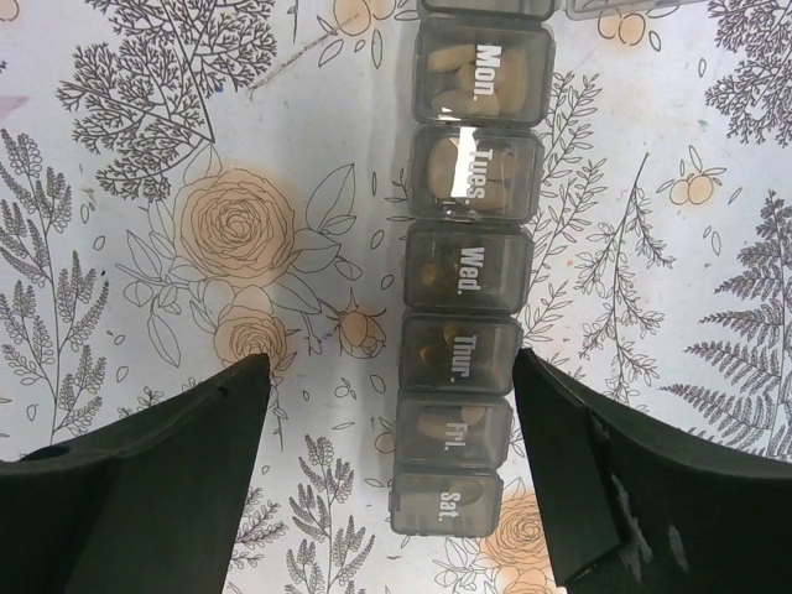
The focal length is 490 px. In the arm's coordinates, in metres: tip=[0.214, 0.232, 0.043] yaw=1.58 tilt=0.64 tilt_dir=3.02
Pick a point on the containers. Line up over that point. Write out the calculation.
Containers: at (468, 291)
Going straight down, the gripper lands at: (385, 335)
Gap right in the picture ≈ 0.025 m
Gap up in the picture ≈ 0.021 m
Picture right, in the arm's axes = (cos(yaw), sin(yaw)) = (cos(1.58), sin(1.58)) = (-0.009, 1.000)
Picture up, in the arm's axes = (-sin(yaw), cos(yaw)) = (-1.000, -0.009)
Move = gap right × picture right + gap up × picture up = 0.025 × (-0.009, 1.000) + 0.021 × (-1.000, -0.009) = (-0.021, 0.025) m
New position = tip + move = (0.214, 0.232) + (-0.021, 0.025) = (0.193, 0.257) m
Length of the move = √((-0.021)² + 0.025²) = 0.033 m
Already lined up (within 0.02 m)? 0.033 ≥ 0.02, so no
